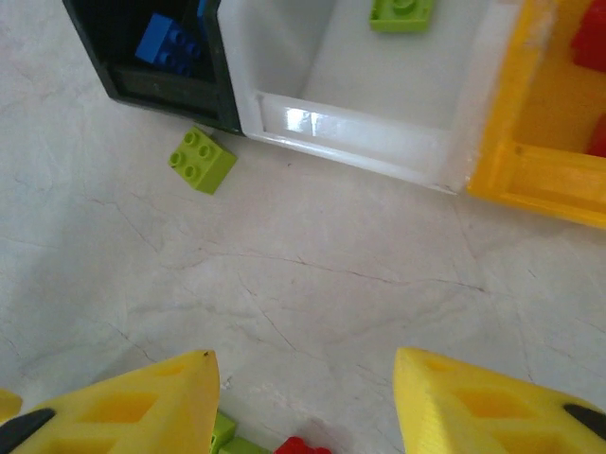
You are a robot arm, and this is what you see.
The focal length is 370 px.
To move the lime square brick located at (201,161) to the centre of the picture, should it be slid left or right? right
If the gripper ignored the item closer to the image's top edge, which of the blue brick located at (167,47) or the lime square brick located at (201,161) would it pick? the lime square brick
